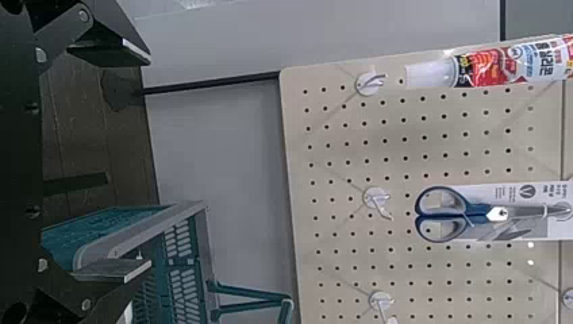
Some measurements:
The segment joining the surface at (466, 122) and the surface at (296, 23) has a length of 0.31 m.
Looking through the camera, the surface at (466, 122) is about 0.43 m away.
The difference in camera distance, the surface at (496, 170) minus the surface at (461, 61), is 0.10 m.
